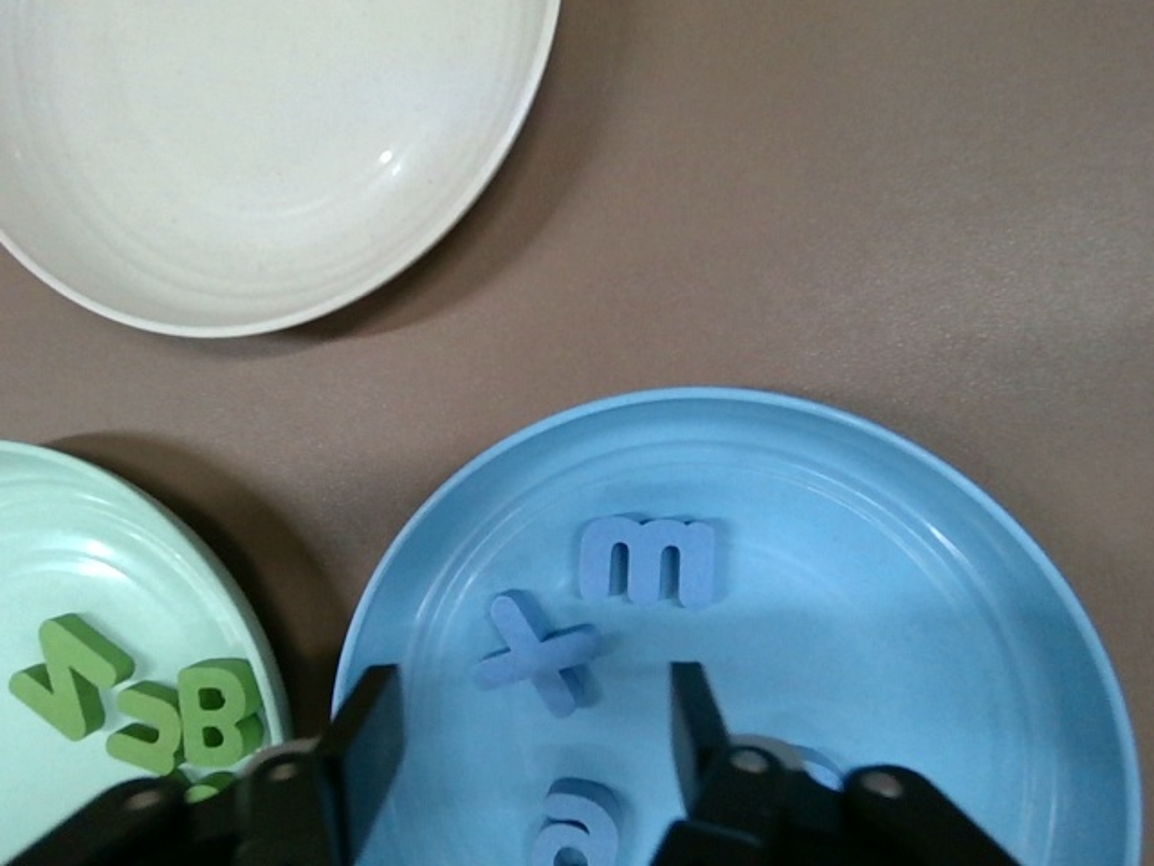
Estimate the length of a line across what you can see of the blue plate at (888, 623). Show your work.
Actual size ≈ 18.3 cm
Opposite edges: (352, 626), (1089, 626)
Apparent size = 1089 - 352 = 737 px
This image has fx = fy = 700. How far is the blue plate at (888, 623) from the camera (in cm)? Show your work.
Depth = focal length × actual size / apparent size = 700 × 18.3 / 737 = 17.4 cm
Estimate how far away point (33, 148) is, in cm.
22.2
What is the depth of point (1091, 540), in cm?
18.3
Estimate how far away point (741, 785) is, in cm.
10.6
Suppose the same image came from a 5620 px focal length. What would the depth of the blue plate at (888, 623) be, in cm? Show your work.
Depth = focal length × actual size / apparent size = 5620 × 18.3 / 737 = 139.5 cm
